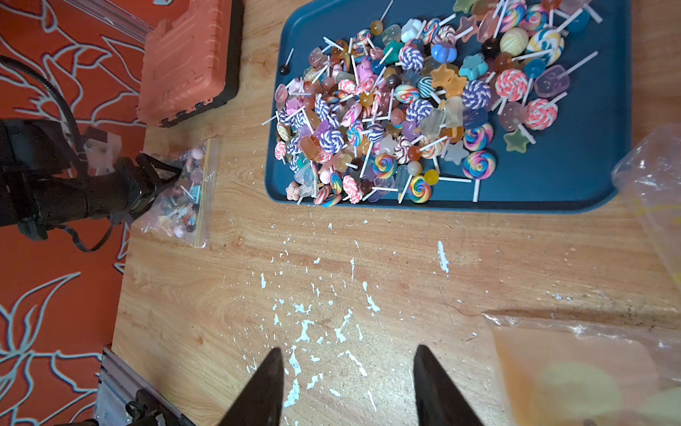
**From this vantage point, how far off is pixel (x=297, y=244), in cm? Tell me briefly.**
37.3 cm, roughly.

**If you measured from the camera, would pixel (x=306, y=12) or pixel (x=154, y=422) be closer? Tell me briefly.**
pixel (x=306, y=12)

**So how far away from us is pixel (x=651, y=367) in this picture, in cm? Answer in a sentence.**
Its depth is about 17.4 cm.

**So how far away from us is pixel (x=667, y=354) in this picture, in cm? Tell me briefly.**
Roughly 17.1 cm from the viewpoint.

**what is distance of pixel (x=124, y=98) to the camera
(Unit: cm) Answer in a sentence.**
The depth is 70.2 cm.

